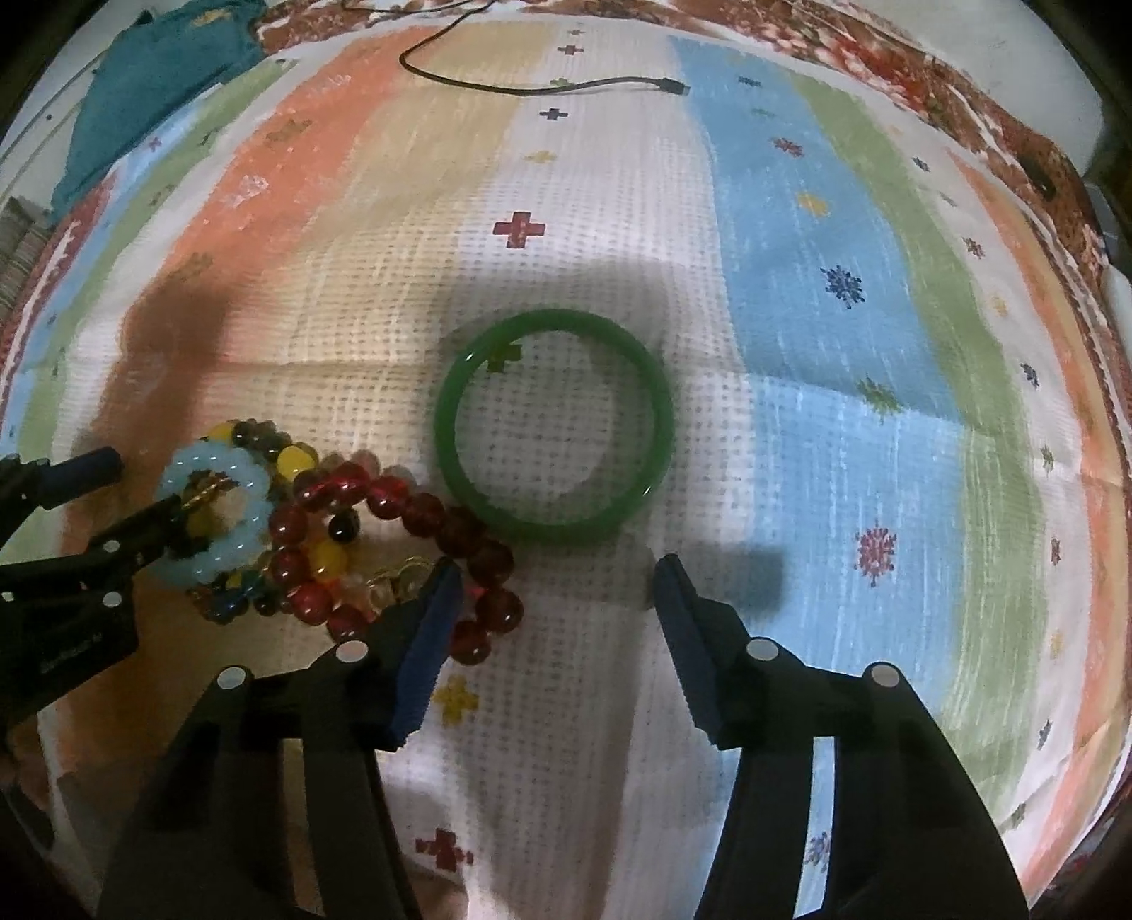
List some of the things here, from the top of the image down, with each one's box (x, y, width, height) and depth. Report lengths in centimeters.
- green bangle: [434, 308, 240, 236], 12.4 cm
- light blue bead bracelet: [153, 441, 119, 148], 11.4 cm
- red bead bracelet: [269, 461, 255, 204], 11.4 cm

